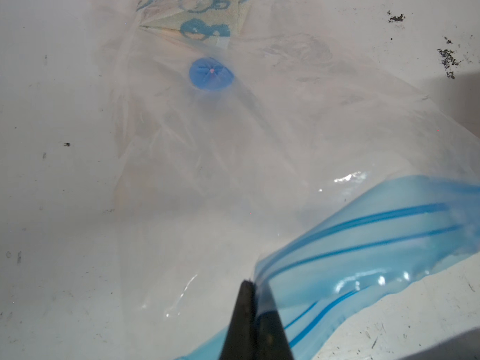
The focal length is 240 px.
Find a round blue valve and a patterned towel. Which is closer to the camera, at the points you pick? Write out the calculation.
Round blue valve: pixel (211, 73), depth ≈ 29.8 cm
Patterned towel: pixel (198, 0), depth ≈ 33.0 cm
Depths: 29.8 < 33.0
Closer: round blue valve
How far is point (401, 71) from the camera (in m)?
0.323
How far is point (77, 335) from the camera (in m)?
0.210
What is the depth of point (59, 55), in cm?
28.9
